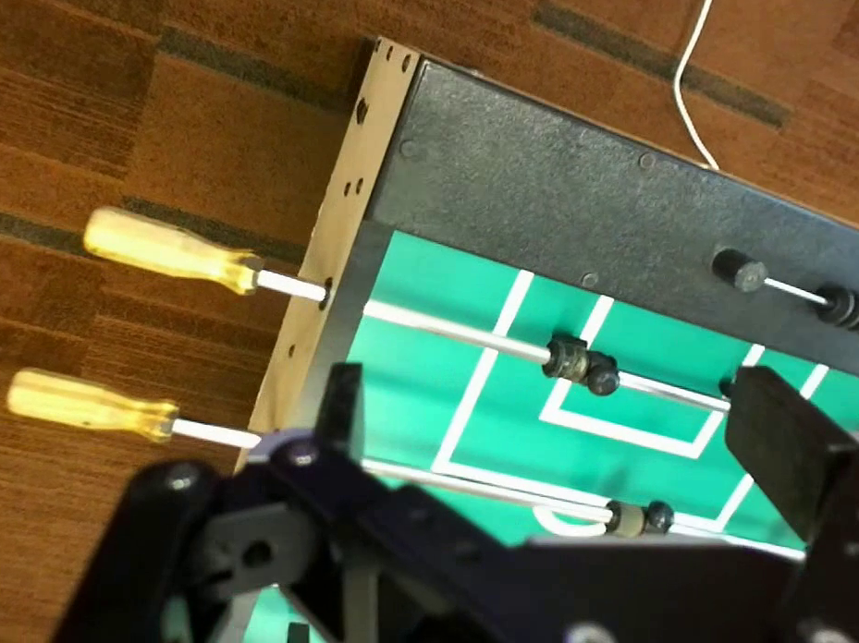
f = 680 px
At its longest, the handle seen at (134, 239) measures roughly 4.7 in.
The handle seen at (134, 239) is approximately 1.4 in in width.
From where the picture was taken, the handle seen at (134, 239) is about 19.2 in away.
